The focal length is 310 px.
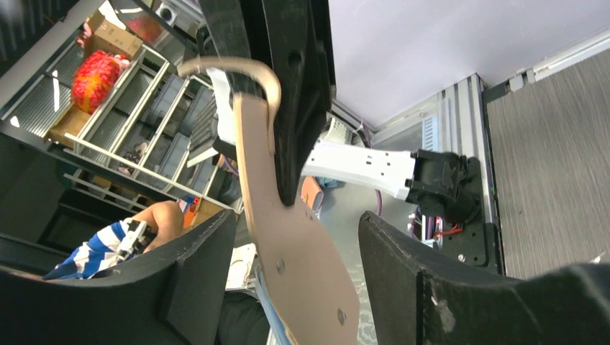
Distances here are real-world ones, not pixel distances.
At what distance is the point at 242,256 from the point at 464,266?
102.5 centimetres

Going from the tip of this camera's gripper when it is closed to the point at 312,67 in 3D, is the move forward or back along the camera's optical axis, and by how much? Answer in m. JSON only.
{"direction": "forward", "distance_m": 0.031}

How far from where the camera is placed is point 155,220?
1066 mm

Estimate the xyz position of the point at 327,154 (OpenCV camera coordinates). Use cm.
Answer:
(4.2, -3.5, 49.7)

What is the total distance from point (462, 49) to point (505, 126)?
185mm

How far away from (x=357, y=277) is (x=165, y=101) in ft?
12.786

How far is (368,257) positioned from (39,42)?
15.407 ft

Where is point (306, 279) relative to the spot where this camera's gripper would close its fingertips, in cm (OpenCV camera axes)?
(0.6, 3.7, 1.6)

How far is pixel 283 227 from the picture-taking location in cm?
16.3

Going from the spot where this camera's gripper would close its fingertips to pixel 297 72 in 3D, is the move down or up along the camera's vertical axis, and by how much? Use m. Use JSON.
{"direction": "up", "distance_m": 0.072}

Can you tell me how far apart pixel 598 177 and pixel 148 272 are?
53.4 cm

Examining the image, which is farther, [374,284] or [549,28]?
[549,28]

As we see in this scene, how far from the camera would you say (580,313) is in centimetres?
3.6

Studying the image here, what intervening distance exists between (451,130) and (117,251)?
3.297 ft

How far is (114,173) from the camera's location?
349.3cm

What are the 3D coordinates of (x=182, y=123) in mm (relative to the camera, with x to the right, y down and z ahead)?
(-1519, -671, 3971)

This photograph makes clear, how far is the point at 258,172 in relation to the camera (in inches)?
5.88

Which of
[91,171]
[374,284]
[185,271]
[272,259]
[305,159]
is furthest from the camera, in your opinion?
[91,171]

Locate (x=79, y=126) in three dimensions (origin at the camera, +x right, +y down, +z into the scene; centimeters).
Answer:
(-234.9, -52.5, 326.5)

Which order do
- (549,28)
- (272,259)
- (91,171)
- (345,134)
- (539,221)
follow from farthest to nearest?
(91,171)
(345,134)
(549,28)
(539,221)
(272,259)

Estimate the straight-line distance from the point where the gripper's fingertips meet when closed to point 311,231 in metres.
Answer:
0.042

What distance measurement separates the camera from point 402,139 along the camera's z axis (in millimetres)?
750

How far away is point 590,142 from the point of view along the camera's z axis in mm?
423

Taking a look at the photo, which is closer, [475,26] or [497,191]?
[497,191]

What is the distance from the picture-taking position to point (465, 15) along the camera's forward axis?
55.7cm

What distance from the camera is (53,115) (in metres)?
3.392

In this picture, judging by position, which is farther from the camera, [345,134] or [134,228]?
[134,228]
